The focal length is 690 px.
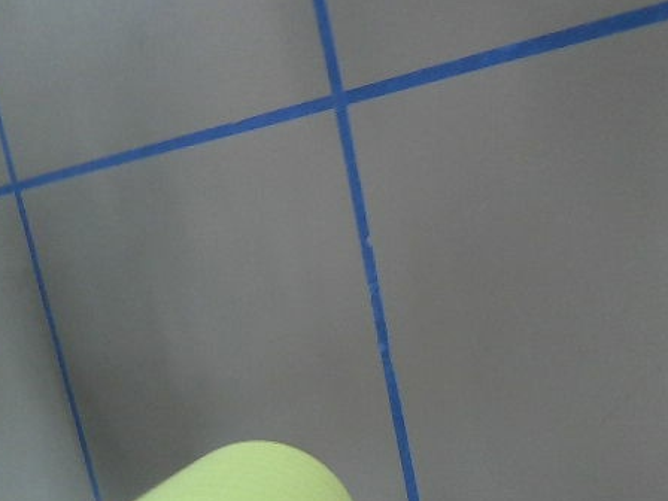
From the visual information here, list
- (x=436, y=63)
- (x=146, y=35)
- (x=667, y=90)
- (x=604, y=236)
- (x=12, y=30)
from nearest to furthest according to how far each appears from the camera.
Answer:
1. (x=667, y=90)
2. (x=604, y=236)
3. (x=436, y=63)
4. (x=146, y=35)
5. (x=12, y=30)

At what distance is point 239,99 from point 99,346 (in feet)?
1.047

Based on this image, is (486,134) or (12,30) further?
(12,30)

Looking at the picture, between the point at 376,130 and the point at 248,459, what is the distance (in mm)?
356

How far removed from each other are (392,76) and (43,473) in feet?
2.106

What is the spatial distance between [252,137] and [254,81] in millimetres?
44

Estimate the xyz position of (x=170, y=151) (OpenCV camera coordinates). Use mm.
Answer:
(-141, -86, 591)

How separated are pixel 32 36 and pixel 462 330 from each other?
0.486 m

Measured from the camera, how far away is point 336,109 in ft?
1.642

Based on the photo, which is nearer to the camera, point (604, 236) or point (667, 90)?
point (667, 90)

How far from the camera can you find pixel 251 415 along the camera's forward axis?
2.013 feet

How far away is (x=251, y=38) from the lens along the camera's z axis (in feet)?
1.718

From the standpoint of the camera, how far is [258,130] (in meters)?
0.540

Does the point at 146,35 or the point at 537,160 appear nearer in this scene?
the point at 537,160

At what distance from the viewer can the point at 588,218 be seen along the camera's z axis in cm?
42.9

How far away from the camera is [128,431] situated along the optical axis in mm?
710

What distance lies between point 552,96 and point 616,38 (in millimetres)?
47

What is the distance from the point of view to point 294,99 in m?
0.517

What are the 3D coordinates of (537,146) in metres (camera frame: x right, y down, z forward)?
(0.127, -0.065, 0.435)

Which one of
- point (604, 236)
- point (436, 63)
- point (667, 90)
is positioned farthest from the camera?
point (436, 63)

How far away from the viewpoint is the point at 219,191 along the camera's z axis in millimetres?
573

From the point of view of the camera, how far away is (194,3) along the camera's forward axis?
1.782 feet

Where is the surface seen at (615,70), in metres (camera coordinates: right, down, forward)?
(0.162, -0.104, 0.403)
